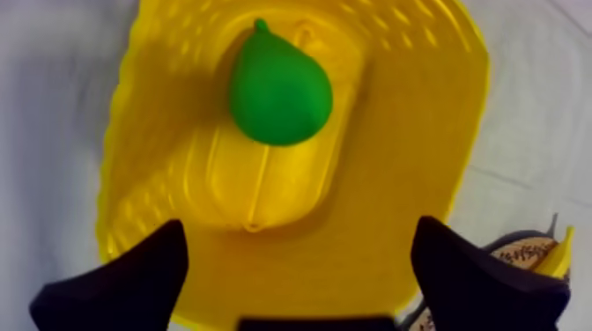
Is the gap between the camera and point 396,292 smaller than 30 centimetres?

yep

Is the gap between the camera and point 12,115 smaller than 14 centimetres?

nope

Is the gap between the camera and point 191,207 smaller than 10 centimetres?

nope

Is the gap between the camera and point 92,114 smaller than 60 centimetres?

yep

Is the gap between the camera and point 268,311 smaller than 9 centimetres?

nope

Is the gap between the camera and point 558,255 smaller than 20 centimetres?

nope

